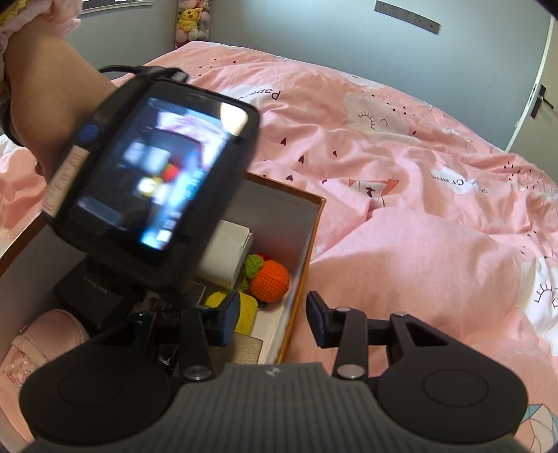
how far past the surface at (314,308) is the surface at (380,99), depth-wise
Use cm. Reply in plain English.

Around 54.4 centimeters, I think.

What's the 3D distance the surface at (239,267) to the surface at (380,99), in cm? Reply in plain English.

About 68.7 centimeters.

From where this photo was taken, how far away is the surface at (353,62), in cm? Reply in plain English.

Its depth is about 139.7 centimeters.

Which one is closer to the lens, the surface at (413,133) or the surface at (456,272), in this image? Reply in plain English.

The surface at (456,272), it seems.

